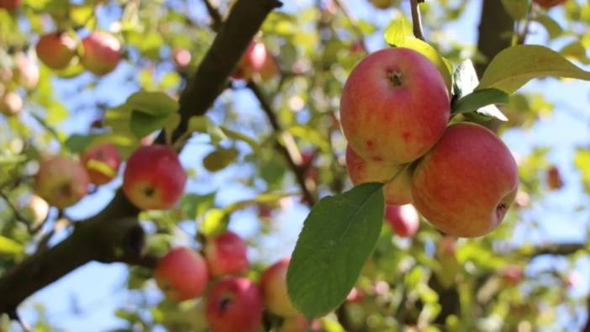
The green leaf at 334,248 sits 638 millimetres from the camera.
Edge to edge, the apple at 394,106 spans 68 millimetres.
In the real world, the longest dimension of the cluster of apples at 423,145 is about 127 millimetres.
